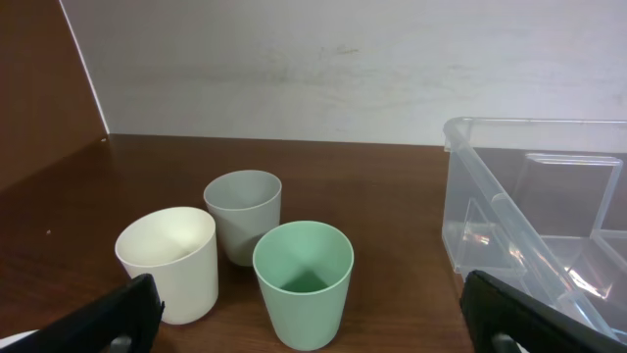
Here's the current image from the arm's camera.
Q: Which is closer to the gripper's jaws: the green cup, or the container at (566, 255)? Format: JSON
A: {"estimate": "green cup"}
